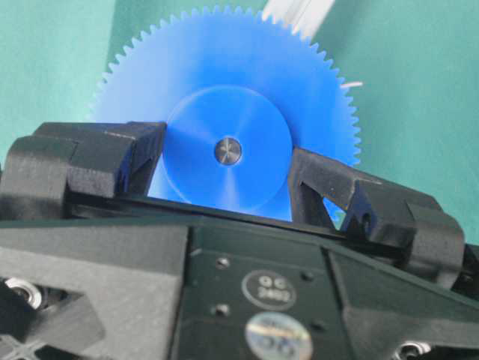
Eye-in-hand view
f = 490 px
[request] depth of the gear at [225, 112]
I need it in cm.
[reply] The depth is 19.3 cm.
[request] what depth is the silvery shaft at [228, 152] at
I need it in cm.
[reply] Somewhere near 19.6 cm.
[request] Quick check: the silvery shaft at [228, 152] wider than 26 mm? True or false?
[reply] false
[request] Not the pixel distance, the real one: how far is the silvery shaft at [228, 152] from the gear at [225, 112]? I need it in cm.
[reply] ~1.6 cm
